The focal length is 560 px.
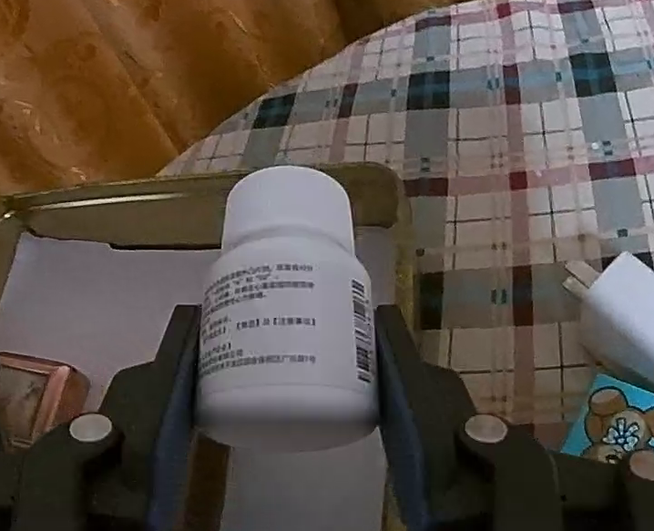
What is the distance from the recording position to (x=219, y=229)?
22.9 centimetres

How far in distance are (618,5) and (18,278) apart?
0.34 metres

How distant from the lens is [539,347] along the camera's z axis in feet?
0.61

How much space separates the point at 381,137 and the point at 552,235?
0.09 metres

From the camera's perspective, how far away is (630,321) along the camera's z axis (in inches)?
5.61

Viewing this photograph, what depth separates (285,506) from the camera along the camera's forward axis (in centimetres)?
17.3

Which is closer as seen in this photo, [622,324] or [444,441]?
[444,441]

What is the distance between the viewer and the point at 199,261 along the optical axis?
23.7 centimetres

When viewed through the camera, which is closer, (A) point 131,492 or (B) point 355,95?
(A) point 131,492

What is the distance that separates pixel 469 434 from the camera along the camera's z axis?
0.265ft

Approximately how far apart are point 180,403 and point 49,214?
183 mm

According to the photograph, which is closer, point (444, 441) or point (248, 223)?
point (444, 441)

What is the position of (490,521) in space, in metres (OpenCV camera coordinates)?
(0.022, 0.034, 0.067)

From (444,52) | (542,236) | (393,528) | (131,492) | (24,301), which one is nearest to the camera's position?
(131,492)

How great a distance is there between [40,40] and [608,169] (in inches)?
19.40

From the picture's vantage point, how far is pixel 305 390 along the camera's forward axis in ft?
0.30

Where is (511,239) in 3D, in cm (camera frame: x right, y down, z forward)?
(7.2, -0.8, 21.1)

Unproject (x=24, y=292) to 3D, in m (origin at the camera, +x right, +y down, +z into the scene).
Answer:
(-0.143, 0.017, 0.240)

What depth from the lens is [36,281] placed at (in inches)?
9.55

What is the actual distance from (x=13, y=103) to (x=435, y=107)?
426 millimetres

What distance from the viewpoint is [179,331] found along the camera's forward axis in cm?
10.4

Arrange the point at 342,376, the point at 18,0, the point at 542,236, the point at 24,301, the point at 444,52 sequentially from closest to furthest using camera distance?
the point at 342,376
the point at 542,236
the point at 24,301
the point at 444,52
the point at 18,0

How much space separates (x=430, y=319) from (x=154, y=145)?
0.49 metres
